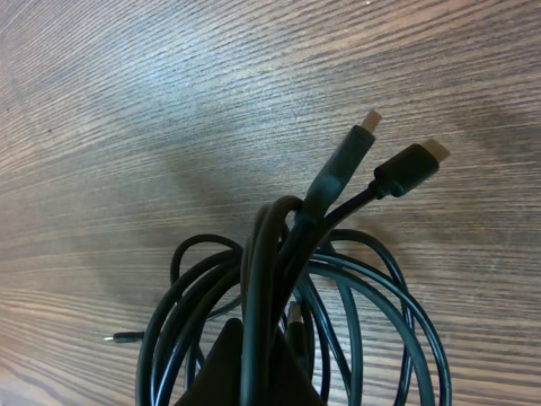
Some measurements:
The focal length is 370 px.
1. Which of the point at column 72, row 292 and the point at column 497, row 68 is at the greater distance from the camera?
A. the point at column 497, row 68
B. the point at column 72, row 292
B. the point at column 72, row 292
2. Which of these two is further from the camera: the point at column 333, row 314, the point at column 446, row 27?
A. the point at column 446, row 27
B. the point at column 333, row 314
B. the point at column 333, row 314
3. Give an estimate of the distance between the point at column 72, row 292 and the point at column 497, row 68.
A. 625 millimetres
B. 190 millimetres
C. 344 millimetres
C. 344 millimetres
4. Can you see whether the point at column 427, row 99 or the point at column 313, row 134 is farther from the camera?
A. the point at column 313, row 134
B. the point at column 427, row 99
A. the point at column 313, row 134
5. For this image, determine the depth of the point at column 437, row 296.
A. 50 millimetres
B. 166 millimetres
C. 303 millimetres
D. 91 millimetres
B. 166 millimetres
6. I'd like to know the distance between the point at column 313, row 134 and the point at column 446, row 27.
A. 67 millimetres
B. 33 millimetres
A. 67 millimetres
